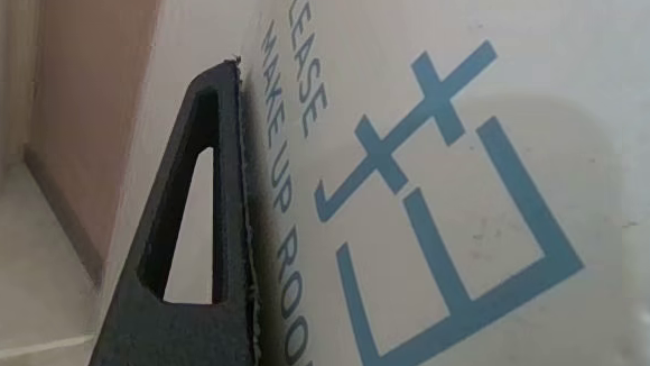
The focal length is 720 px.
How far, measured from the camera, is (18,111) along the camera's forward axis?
0.996m

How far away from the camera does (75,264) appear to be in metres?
1.041

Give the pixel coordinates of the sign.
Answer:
(540, 61)

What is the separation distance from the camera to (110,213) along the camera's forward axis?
961mm

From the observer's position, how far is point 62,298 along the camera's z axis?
100.3cm

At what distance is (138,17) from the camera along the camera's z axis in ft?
2.390

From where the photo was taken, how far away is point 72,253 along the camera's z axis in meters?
1.049

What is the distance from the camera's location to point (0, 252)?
40.00 inches
